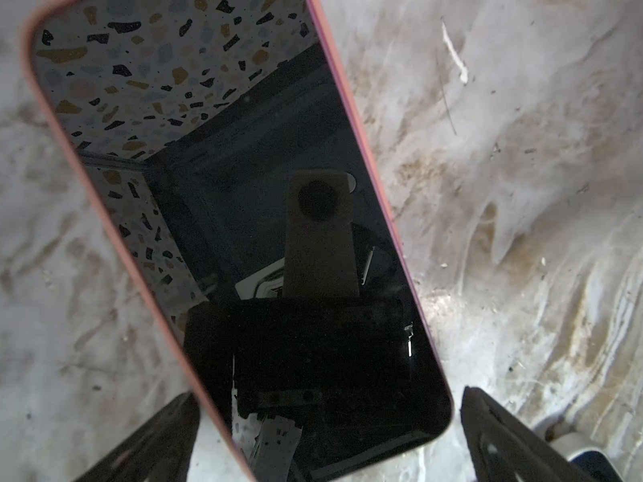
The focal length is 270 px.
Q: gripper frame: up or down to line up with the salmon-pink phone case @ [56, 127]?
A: It's up.
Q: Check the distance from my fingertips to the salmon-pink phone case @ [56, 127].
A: About 114 mm straight-line.
